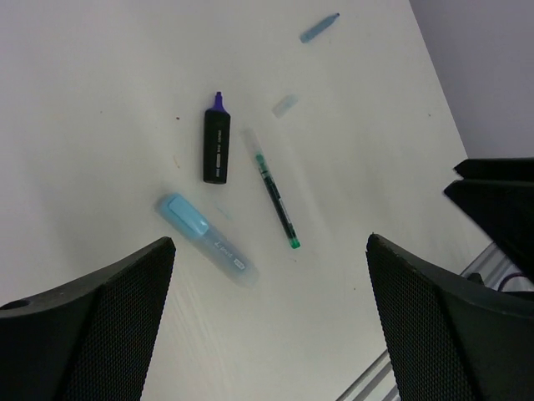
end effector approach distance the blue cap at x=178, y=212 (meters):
0.097
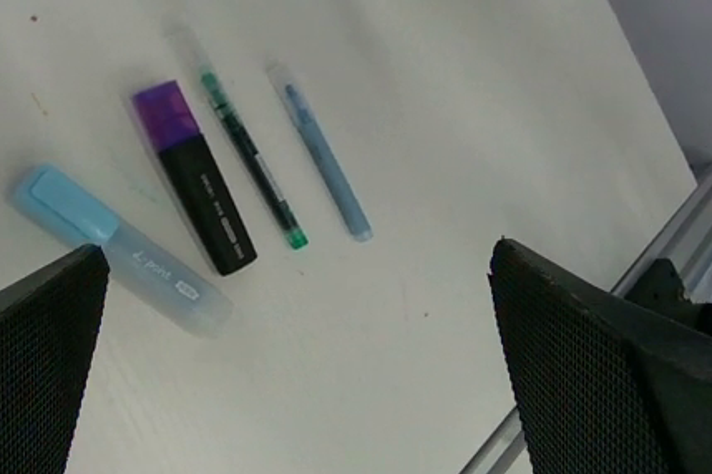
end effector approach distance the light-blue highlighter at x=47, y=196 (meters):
0.097
